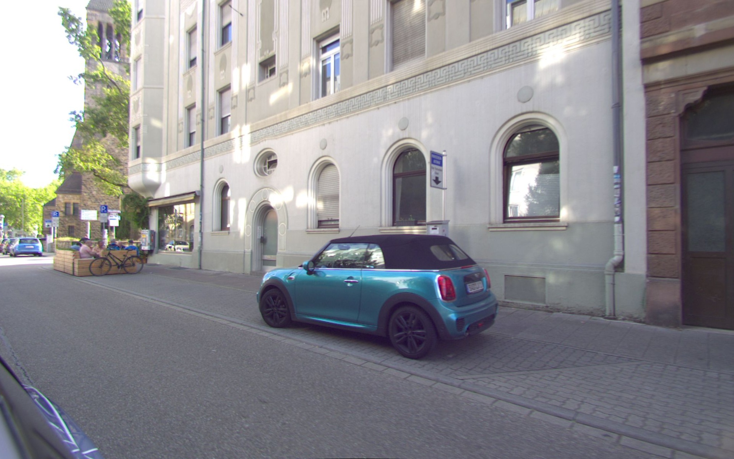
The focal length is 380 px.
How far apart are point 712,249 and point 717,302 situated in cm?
75

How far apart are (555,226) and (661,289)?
1.81m

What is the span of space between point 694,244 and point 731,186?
92cm

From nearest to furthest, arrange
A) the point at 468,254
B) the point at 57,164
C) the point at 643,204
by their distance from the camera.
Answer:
the point at 468,254
the point at 643,204
the point at 57,164

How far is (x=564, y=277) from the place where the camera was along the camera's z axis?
6798mm

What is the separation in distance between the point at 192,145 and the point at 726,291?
19.1 meters

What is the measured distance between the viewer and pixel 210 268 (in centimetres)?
1569

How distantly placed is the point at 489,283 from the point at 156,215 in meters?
19.6

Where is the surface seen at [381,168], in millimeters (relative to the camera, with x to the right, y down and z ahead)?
(526, -1498, 9849)

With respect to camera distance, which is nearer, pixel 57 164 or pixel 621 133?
pixel 621 133

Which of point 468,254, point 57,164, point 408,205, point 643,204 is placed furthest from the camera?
point 57,164

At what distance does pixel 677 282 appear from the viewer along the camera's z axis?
18.5ft

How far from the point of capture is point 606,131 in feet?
21.3

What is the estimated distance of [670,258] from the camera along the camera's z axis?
5.78 meters

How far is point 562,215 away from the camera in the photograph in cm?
731

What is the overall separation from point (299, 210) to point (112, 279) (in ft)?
25.3

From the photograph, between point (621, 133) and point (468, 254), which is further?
point (621, 133)

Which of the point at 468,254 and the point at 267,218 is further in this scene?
the point at 267,218

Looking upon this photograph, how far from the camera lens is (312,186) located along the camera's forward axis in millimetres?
11756

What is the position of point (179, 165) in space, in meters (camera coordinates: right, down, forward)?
(-8.70, -2.93, 18.20)

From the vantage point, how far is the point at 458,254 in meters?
5.40

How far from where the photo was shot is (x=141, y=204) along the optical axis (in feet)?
66.3

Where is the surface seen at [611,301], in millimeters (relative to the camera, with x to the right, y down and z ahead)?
(4150, 1177, 6317)
